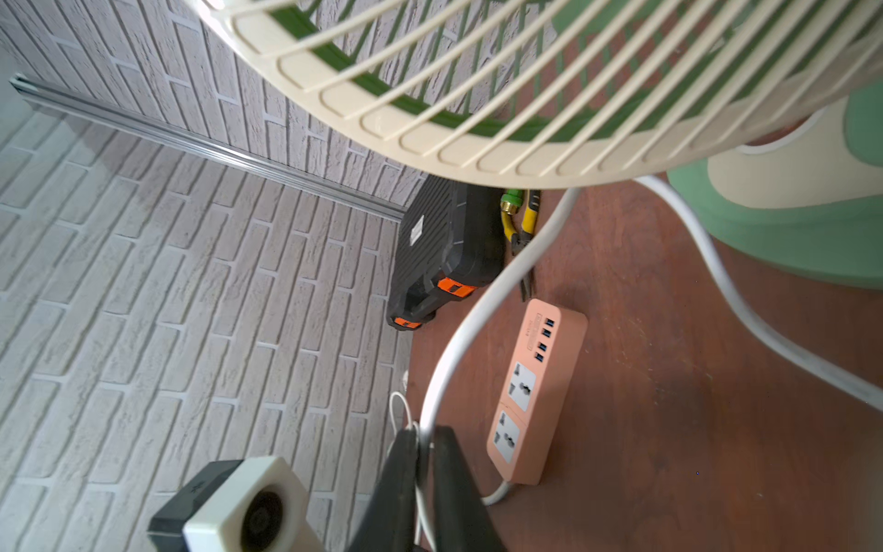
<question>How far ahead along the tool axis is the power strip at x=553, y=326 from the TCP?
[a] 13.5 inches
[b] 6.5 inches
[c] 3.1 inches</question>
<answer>b</answer>
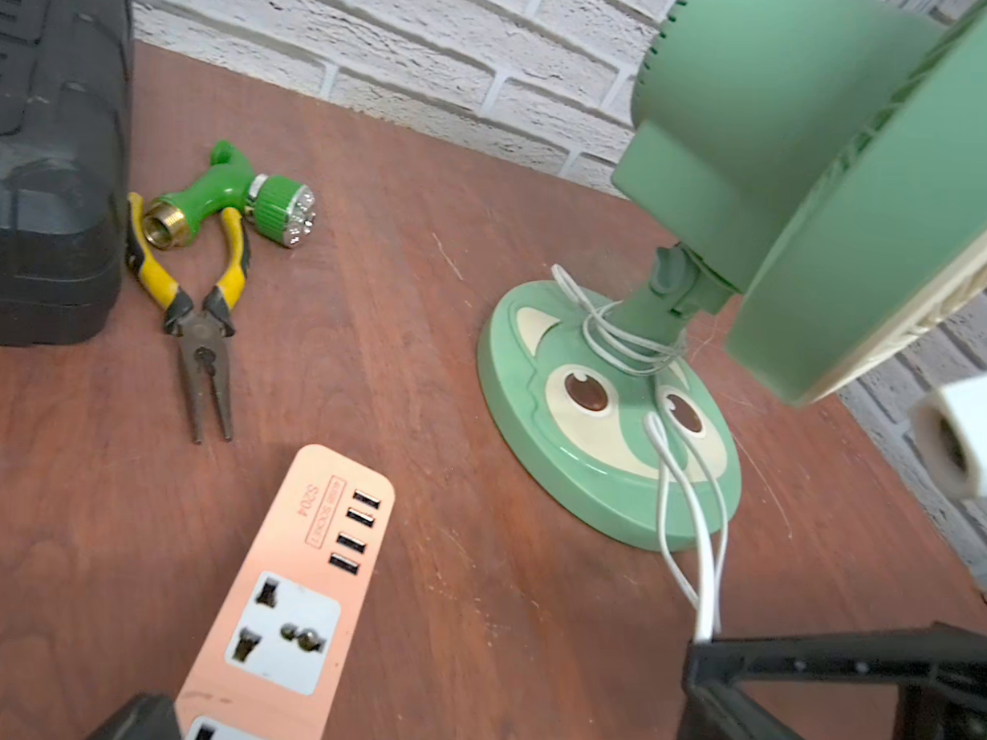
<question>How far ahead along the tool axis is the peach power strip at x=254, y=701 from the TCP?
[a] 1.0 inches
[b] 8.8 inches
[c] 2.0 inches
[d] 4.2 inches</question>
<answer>c</answer>
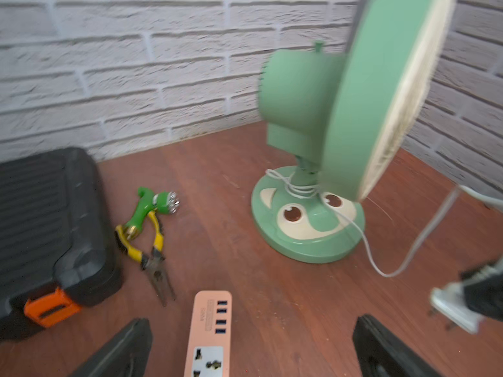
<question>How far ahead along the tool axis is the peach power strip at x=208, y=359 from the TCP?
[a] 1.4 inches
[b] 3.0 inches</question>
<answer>b</answer>
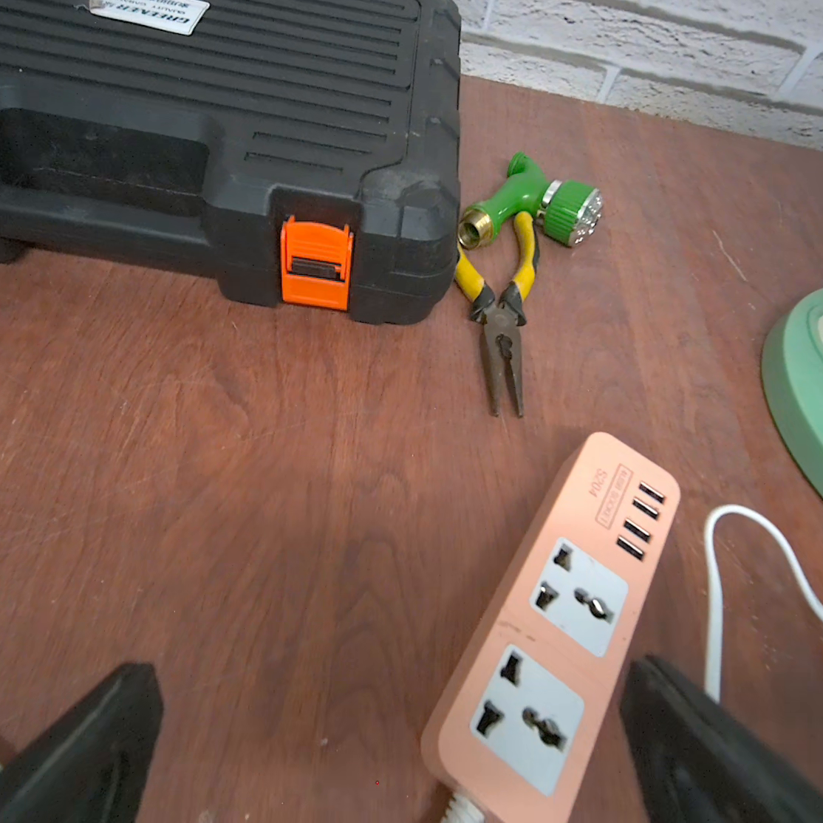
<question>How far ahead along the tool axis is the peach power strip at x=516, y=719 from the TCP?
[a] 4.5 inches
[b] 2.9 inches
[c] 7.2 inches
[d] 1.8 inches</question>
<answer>d</answer>
